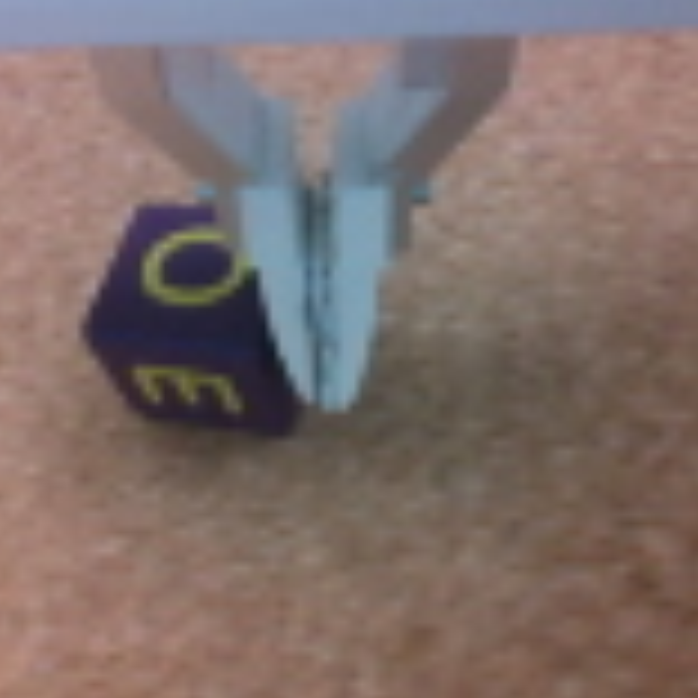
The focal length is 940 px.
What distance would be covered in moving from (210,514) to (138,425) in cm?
2.9

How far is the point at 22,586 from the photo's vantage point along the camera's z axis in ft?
0.622

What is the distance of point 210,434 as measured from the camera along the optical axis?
0.667ft

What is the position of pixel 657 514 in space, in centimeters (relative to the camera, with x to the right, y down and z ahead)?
(5.8, 3.1, 17.8)

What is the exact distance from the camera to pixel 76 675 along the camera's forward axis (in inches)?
7.00

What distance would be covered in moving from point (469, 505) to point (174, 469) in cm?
6.3

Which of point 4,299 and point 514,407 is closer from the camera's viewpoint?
point 514,407

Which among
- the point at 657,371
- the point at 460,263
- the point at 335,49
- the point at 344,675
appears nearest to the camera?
the point at 344,675

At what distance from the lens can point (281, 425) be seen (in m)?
0.191

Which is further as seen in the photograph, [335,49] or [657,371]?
[335,49]

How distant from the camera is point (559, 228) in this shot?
0.720 feet

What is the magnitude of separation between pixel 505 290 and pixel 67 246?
0.365 feet

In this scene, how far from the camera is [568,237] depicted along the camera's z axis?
21.8cm

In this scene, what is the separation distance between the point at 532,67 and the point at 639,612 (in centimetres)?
14.8

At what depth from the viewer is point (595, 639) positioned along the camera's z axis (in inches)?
6.55

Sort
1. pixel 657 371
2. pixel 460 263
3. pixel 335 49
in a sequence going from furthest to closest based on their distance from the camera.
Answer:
pixel 335 49 > pixel 460 263 > pixel 657 371

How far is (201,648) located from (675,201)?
0.469 ft

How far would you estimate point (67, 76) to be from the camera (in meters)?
0.279

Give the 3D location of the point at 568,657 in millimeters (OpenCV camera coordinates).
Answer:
(38, 54, 165)

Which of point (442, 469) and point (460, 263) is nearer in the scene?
point (442, 469)

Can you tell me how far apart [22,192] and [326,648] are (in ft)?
0.496

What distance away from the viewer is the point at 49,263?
0.238 metres

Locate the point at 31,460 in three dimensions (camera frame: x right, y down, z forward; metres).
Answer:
(-0.069, 0.024, 0.206)
